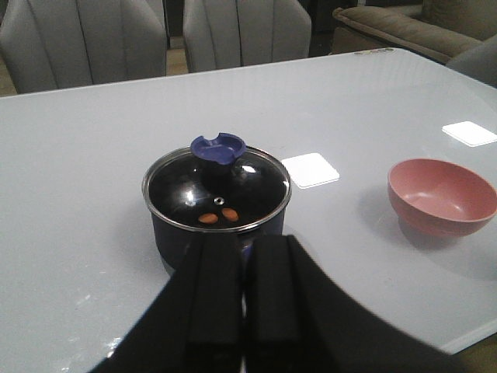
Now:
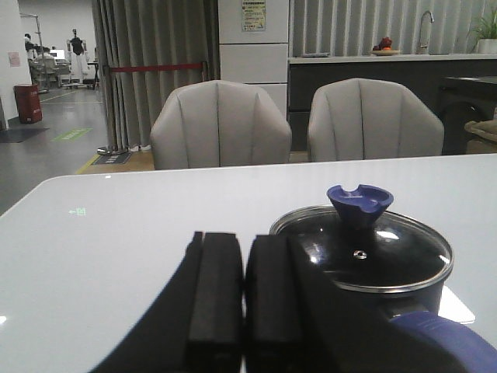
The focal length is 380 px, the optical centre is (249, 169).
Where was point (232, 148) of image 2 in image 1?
[102, 51]
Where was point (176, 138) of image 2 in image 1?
[32, 44]
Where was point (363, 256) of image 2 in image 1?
[222, 201]
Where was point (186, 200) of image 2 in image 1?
[56, 132]
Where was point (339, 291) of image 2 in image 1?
on the gripper
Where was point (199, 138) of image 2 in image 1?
[60, 41]
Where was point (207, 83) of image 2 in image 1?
out of view
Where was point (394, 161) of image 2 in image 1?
[264, 66]
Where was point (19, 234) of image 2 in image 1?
out of view
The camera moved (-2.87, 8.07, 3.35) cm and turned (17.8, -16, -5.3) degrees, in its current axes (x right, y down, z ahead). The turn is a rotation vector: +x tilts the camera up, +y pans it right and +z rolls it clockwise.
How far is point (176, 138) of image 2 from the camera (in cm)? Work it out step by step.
Match in image 1: (32, 44)
Lens distortion: small
With the camera's turn undone = (32, 44) rotated by (-17.8, 16, 5.3) degrees = (169, 161)
Shift in y = 161 - 138 = 23 px
Pixels from centre = 161 - 169 = -8 px
Depth = (focal length * move down - pixels from centre * move ahead) / shift = (380 * 8.07 - (-8) * 3.35) / 23 = (3066.6 - (-26.8)) / 23 = 3093.4 / 23 = 134.5 cm
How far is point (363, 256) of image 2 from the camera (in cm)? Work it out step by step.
Match in image 1: (222, 201)
Lens distortion: small
With the camera's turn undone = (222, 201) rotated by (-17.8, 16, 5.3) degrees = (323, 332)
Shift in y = 332 - 256 = 76 px
Pixels from centre = 332 - 169 = 163 px
Depth = (focal length * move down - pixels from centre * move ahead) / shift = (380 * 8.07 - 163 * 3.35) / 76 = (3066.6 - 546.05) / 76 = 2520.55 / 76 = 33.2 cm
